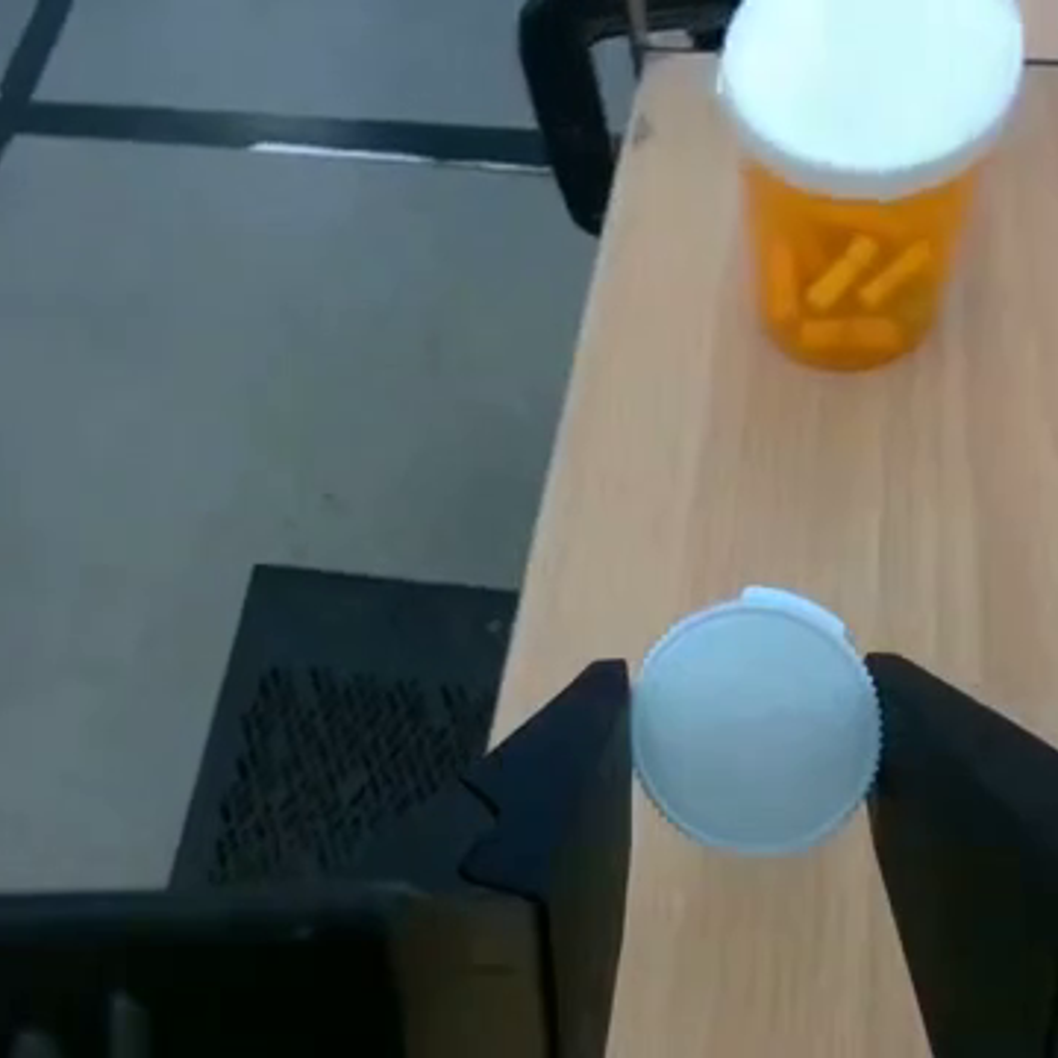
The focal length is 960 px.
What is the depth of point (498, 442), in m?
1.217
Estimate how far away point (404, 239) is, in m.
1.333
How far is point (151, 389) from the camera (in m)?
1.306
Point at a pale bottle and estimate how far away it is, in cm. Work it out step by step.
Position in the image: (753, 724)
Edges: (696, 611), (813, 845)
Size in the image = √((813 − 696)² + (845 − 611)²) = 262 px
True size ≈ 2.7 cm
Distance = focal length × true size ÷ size in the image = 960 × 2.7 ÷ 262 = 9.9 cm
